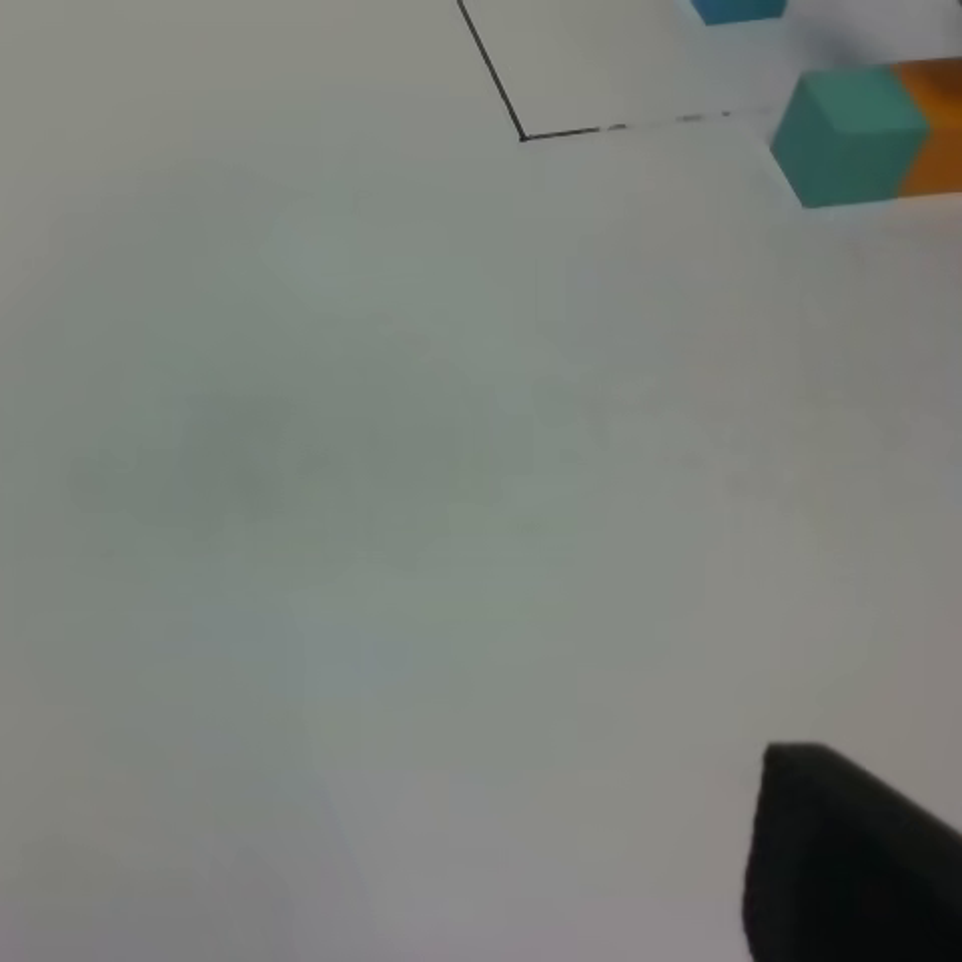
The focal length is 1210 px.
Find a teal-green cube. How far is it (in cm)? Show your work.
Pixel: (852, 131)
Edges: (844, 71), (856, 203)
Size in the image = sqrt((856 - 844)^2 + (203 - 71)^2) = 133 px
Physical size: about 5.5 cm
Depth = focal length * physical size / size in the image = 1210 * 5.5 / 133 = 50.0 cm
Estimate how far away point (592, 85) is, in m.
0.57
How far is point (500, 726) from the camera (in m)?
0.38
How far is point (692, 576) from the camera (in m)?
0.41
